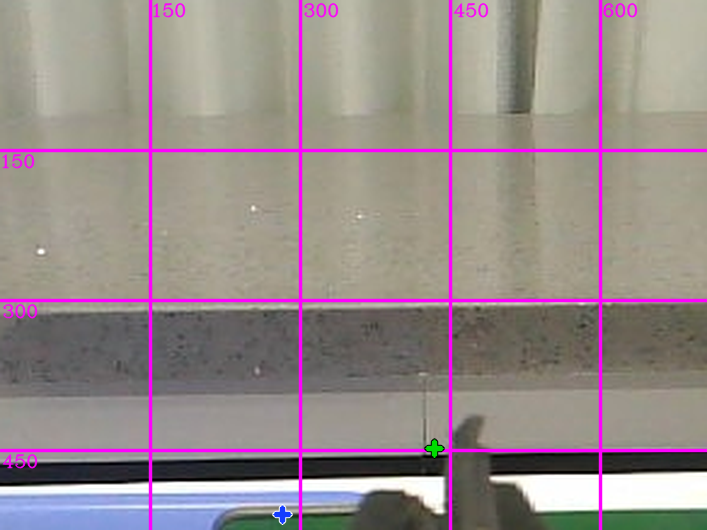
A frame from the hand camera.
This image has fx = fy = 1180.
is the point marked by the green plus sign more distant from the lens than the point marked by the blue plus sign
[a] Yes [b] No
a
